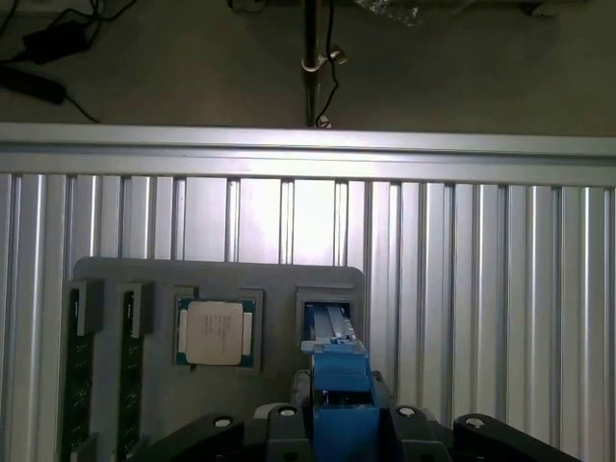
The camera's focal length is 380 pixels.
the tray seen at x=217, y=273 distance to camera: 26.6 cm.
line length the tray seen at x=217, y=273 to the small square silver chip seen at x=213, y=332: 4.0 cm.
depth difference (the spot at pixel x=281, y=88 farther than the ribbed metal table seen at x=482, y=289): 82.3 cm.
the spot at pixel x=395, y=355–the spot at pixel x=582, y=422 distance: 14.6 cm.
